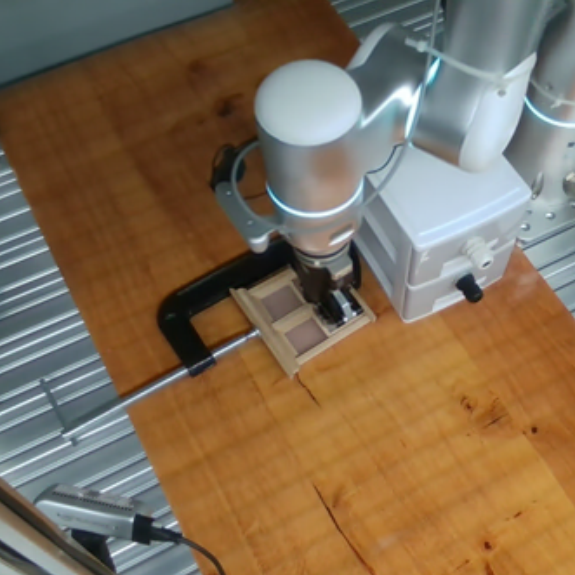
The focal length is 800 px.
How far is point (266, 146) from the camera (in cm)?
72.9
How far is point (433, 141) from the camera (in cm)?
76.7
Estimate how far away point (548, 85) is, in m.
1.043
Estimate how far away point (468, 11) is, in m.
0.686
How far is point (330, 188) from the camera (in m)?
0.764
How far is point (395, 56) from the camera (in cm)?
75.0
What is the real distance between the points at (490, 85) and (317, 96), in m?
0.162
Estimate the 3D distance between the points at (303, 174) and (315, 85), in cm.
9.4
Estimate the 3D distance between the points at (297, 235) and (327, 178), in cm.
10.5
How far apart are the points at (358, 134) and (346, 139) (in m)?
0.017
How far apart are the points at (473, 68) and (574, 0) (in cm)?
29.7
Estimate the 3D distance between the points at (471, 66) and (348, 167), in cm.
14.4
